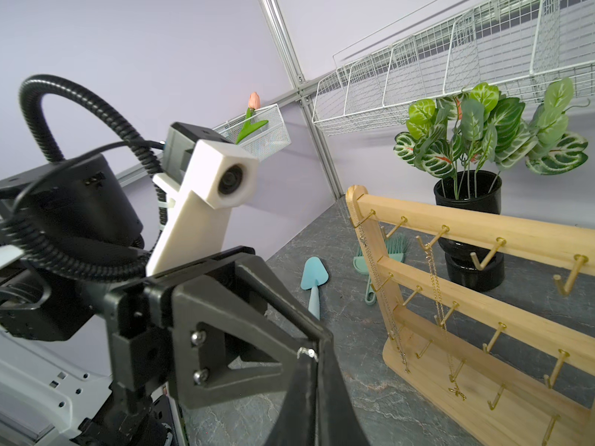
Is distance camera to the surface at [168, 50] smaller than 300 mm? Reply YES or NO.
NO
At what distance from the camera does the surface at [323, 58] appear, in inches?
27.5 in
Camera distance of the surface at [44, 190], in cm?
13.5 cm
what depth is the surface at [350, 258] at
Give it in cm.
64.3 cm
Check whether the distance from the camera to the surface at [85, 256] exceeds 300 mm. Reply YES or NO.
NO
